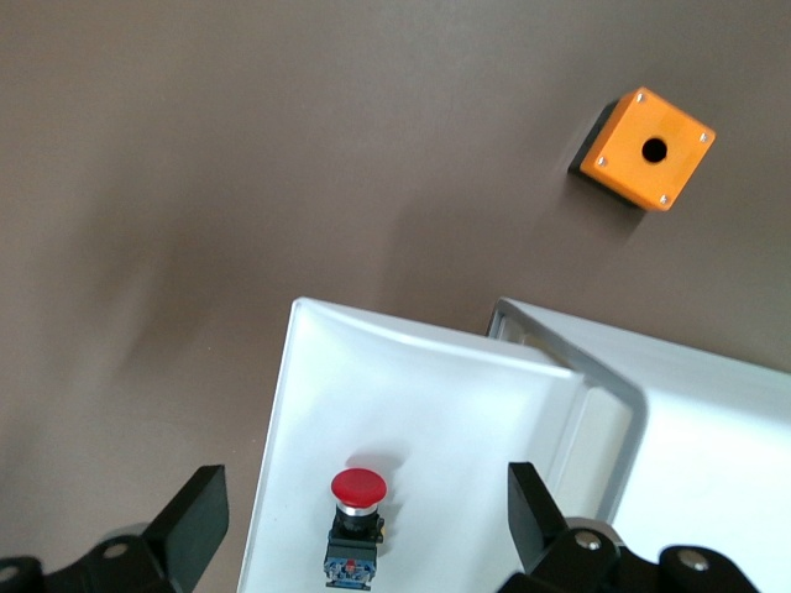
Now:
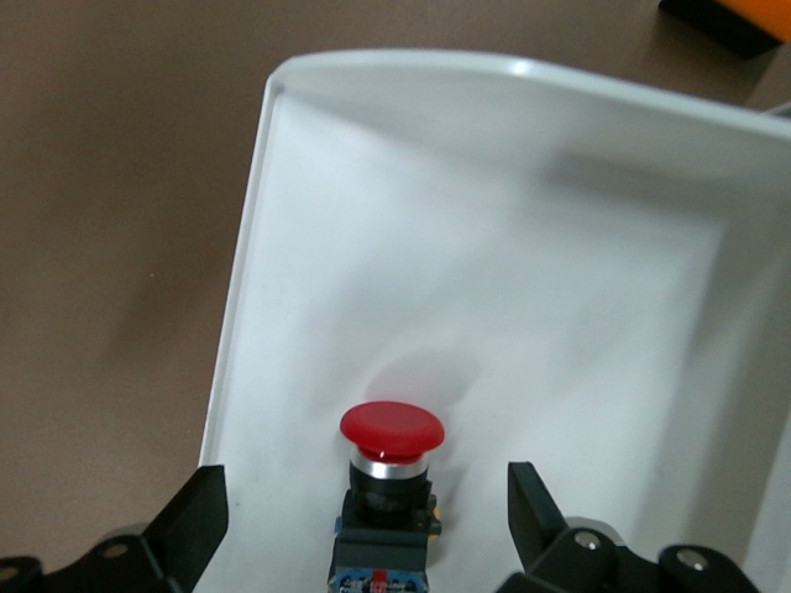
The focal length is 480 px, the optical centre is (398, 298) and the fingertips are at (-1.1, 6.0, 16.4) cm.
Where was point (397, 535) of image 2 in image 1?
[360, 543]
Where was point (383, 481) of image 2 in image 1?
[352, 516]
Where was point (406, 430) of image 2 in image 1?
[365, 491]
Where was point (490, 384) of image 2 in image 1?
[416, 460]
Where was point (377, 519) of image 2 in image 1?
[349, 534]
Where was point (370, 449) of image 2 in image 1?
[346, 501]
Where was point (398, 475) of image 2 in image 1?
[360, 513]
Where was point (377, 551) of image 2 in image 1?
[349, 550]
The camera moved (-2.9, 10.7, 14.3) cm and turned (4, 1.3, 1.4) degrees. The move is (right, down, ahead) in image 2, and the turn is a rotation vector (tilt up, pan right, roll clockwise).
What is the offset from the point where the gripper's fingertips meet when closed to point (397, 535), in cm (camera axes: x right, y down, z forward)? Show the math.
In image 1: (360, 543)
Lens distortion: too large to triangulate
Depth by eye ≈ 16.9 cm
Right of the camera = (x − centre x) × depth / focal length = (397 − 398) × 16.9 / 480 = 0.0 cm
Down from the camera = (y − centre y) × depth / focal length = (535 − 298) × 16.9 / 480 = 8.3 cm
Offset = (right, down, depth) − fingertips = (0.0, 8.3, 16.9) − (-1.1, 6.0, 16.4) = (1.1, 2.3, 0.5) cm
Would the fingertips close on that exact spot? no
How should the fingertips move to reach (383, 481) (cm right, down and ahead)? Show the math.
In image 1: (352, 516)
Lens distortion: small
Without the rotation = (352, 516) rotated by (-4, -1.3, -1.4) degrees = (345, 560)
Disparity in y = 560 − 481 = 79 px
Pixels from centre = 560 − 298 = 262 px
Depth = (focal length × move down − pixels from centre × move ahead) / disparity = (480 × 10.7 − 262 × 14.3) / 79 = (5136 − 3746.6) / 79 = 1389.4 / 79 = 17.6 cm
Right of the camera = (x − centre x) × depth / focal length = (383 − 398) × 17.6 / 480 = -0.6 cm
Down from the camera = (y − centre y) × depth / focal length = (481 − 298) × 17.6 / 480 = 6.7 cm
Offset = (right, down, depth) − fingertips = (-0.6, 6.7, 17.6) − (-1.1, 6.0, 16.4) = (0.5, 0.7, 1.2) cm
Would the fingertips close on that exact spot? maybe
